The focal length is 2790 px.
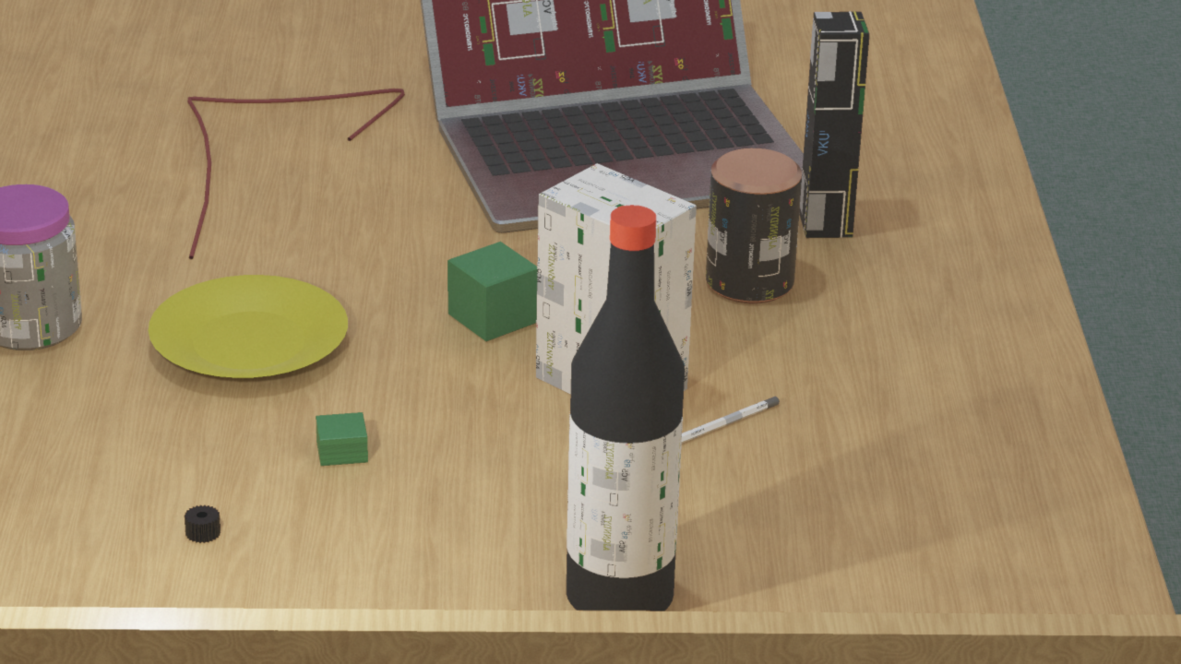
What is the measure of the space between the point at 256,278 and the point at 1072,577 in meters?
0.717

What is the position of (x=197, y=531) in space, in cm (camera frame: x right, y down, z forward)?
(-28.0, 14.3, 198.9)

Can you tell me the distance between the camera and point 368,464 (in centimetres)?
208.4

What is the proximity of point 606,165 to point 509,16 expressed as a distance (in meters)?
0.190

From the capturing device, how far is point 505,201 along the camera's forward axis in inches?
94.99

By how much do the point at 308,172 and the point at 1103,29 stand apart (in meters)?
2.370

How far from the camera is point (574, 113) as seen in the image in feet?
8.387

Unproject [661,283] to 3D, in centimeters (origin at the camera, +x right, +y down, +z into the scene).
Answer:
(5.3, -3.6, 209.8)

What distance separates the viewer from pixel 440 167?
248.9 cm

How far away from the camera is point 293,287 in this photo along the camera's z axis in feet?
7.453

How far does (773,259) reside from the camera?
2.275 meters

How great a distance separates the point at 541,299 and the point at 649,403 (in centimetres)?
33.6

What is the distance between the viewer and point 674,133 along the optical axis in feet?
8.297

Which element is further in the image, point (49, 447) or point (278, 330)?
point (278, 330)

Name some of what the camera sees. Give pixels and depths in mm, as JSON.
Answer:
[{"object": "box", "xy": [833, 124], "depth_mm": 2337}, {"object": "plate", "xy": [247, 326], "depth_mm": 2241}]

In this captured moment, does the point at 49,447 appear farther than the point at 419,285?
No

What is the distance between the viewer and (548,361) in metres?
2.174

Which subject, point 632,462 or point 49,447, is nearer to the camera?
point 632,462
